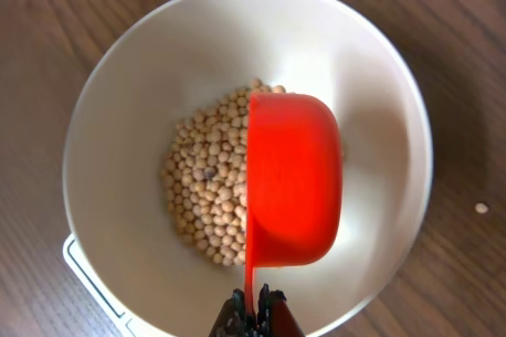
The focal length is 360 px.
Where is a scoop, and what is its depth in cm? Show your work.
Location: (295, 167)
Opposite edges: (248, 203), (339, 204)
Span in the image = sqrt((339 - 248)^2 + (204 - 203)^2) = 91 px
Physical span ≈ 2.6 cm
Distance from the camera = focal length * physical span / span in the image = 360 * 2.6 / 91 = 10.3 cm
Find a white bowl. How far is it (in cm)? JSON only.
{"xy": [204, 44], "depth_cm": 19.6}
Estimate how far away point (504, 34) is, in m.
0.235
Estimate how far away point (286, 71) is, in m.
0.209
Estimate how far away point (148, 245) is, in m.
0.200
